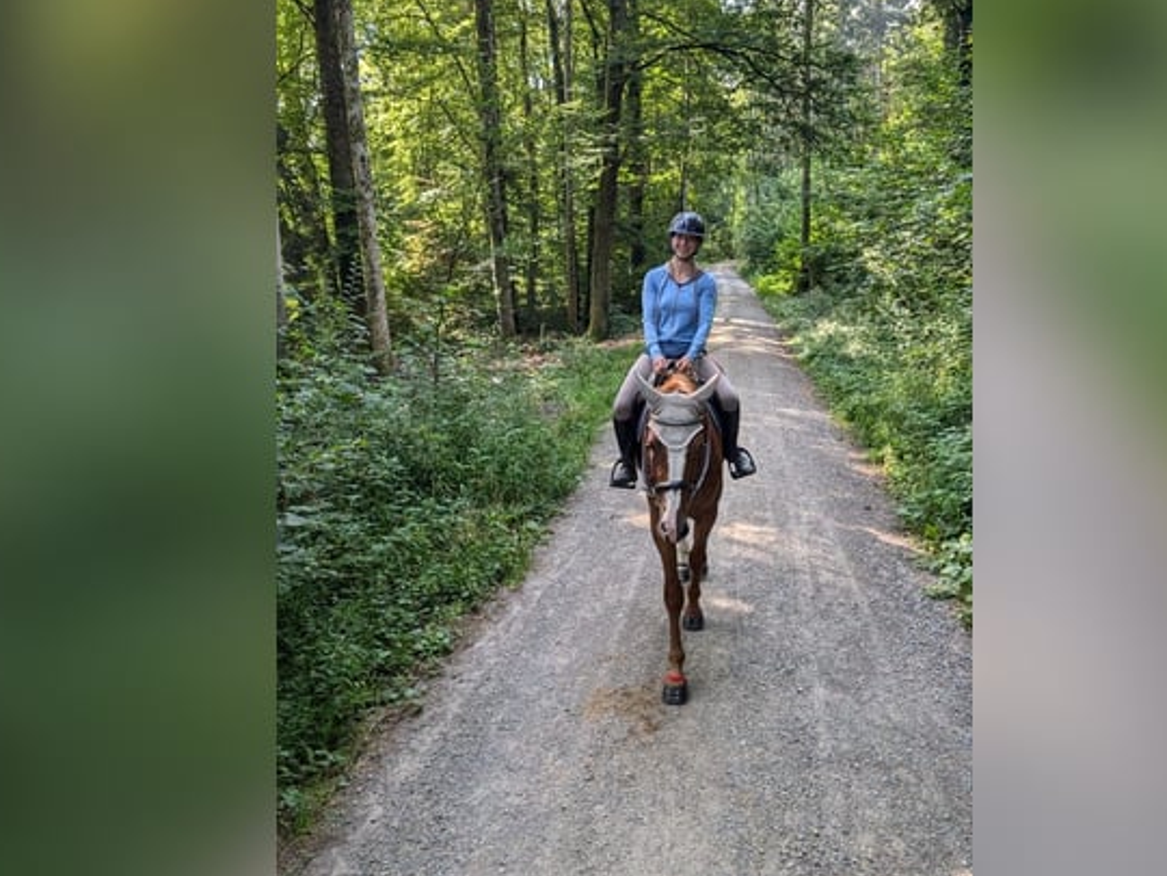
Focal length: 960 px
<question>What distance is the horse at (x=681, y=500) from the camera at in feet?</question>
<answer>14.9</answer>
